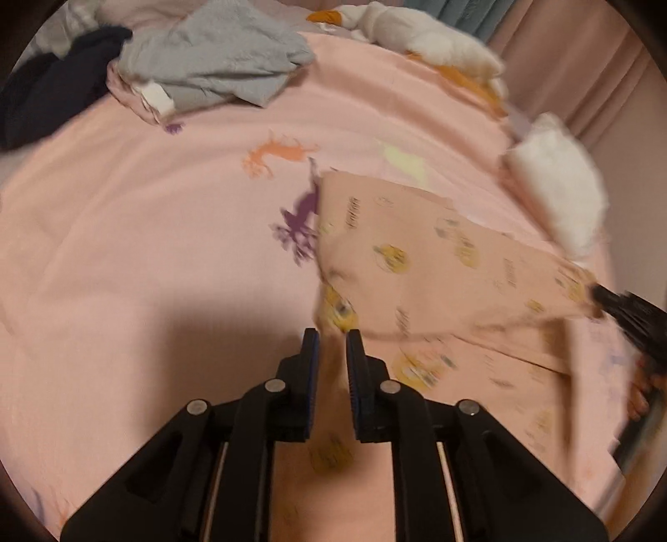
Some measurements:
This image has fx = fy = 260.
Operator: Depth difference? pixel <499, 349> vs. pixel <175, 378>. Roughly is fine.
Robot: 0.08 metres
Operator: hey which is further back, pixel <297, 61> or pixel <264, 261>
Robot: pixel <297, 61>
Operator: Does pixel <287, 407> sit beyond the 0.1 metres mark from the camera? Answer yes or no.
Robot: no
